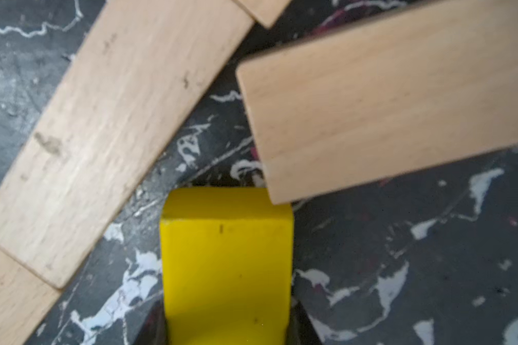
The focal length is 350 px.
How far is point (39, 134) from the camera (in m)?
0.074
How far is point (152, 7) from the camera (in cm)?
6.7
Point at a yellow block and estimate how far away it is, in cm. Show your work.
Position in the image: (227, 232)
Edge pixels: (164, 306), (289, 306)
Span in pixels = 289 - 164 = 125 px
Actual span ≈ 2.8 cm
Depth = focal length * actual span / span in pixels = 350 * 2.8 / 125 = 7.8 cm
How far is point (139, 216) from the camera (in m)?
0.094
